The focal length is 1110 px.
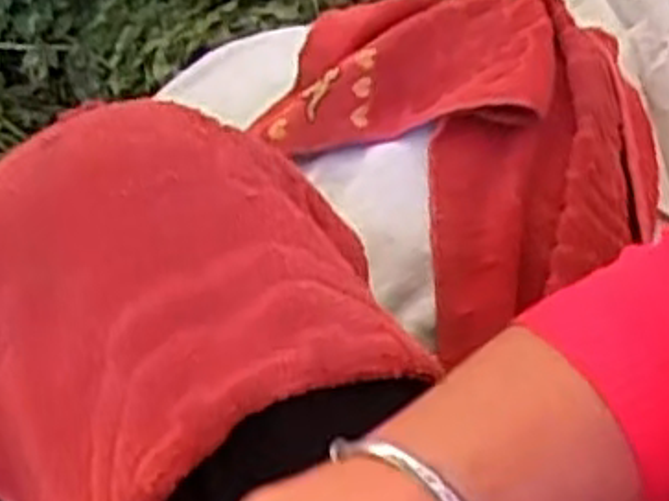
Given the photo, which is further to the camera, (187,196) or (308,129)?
(308,129)

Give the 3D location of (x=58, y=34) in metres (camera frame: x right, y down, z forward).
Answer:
(-0.271, -0.213, 1.081)

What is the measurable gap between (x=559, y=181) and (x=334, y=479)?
33.0 cm

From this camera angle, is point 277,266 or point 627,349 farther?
point 277,266

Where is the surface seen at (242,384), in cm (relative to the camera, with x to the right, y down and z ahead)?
(-3.2, 4.7, 38.7)

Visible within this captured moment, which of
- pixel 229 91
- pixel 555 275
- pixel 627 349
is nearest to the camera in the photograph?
pixel 627 349

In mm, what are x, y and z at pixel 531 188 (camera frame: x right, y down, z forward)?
(106, -33, 607)

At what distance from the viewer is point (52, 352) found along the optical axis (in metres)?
0.408

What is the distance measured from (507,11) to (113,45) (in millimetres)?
466

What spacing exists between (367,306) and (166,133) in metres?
0.100

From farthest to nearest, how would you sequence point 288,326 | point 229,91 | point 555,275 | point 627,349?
point 229,91 > point 555,275 > point 288,326 > point 627,349

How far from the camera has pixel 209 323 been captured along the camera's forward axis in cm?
39.2

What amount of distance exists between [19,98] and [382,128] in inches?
24.30

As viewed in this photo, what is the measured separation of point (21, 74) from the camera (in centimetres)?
109.8

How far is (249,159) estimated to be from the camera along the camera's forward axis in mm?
440

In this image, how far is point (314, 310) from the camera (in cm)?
40.0

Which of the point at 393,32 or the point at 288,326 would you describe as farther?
the point at 393,32

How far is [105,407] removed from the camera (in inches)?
15.59

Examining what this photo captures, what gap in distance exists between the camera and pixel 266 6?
1.012 metres

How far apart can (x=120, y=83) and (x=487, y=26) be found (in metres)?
0.454

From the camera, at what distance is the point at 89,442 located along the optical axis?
40.5 centimetres

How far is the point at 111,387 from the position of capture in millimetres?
392

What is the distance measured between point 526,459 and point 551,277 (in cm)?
29.2
